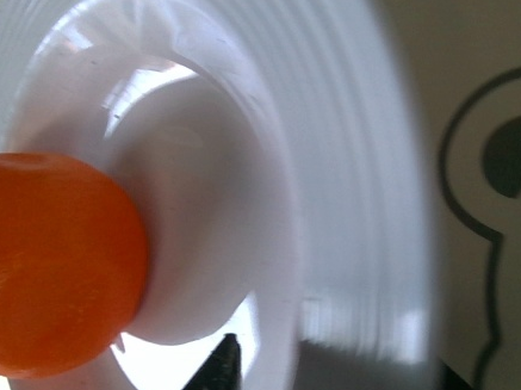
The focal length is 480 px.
How far is the orange at (36, 242) displaced sideways from the gripper fingers, in inches? Return JSON. Positive means right.

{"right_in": -2.9}

How far in front of the tool tip does the orange at (36, 242) sit along the approach axis, ignoring sideways offset, in inches? Return JSON.

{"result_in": 1.4}

What is the vertical displacement of the orange at (36, 242) from the gripper axis in the gripper frame, in inches? Return JSON. Positive means up.

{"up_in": 0.2}

